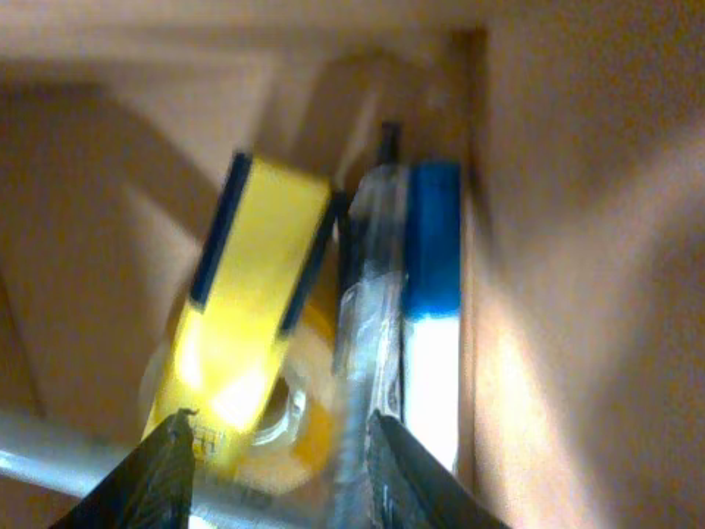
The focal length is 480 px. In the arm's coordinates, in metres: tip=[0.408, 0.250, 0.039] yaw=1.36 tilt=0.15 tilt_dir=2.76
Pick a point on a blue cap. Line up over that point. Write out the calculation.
Blue cap: at (432, 221)
Spot straight below the gripper: (281, 370)
Error right in the image ~ 0.036 m
Error up in the image ~ 0.037 m
Image right, in the arm's axes = (cos(yaw), sin(yaw)) = (cos(1.36), sin(1.36)) = (0.209, 0.978)
Image up, in the arm's axes = (-sin(yaw), cos(yaw)) = (-0.978, 0.209)
Move = error right * image right + error up * image up = 0.036 * (0.209, 0.978) + 0.037 * (-0.978, 0.209) = (-0.029, 0.043) m
Target = tip + move = (0.408, 0.250) + (-0.029, 0.043) = (0.379, 0.293) m
Length of the move = sqrt((-0.029)**2 + 0.043**2) = 0.052 m
Lined up before the move (within 0.02 m)? 0.052 >= 0.02, so no
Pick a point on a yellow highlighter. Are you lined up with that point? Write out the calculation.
Yellow highlighter: at (273, 222)
Spot straight below the gripper: (281, 370)
Error right in the image ~ -0.002 m
Error up in the image ~ 0.042 m
Image right, in the arm's axes = (cos(yaw), sin(yaw)) = (cos(1.36), sin(1.36)) = (0.209, 0.978)
Image up, in the arm's axes = (-sin(yaw), cos(yaw)) = (-0.978, 0.209)
Move = error right * image right + error up * image up = -0.002 * (0.209, 0.978) + 0.042 * (-0.978, 0.209) = (-0.041, 0.007) m
Target = tip + move = (0.408, 0.250) + (-0.041, 0.007) = (0.367, 0.257) m
Length of the move = sqrt((-0.041)**2 + 0.007**2) = 0.042 m
Lined up (within 0.02 m)? 0.042 >= 0.02, so no
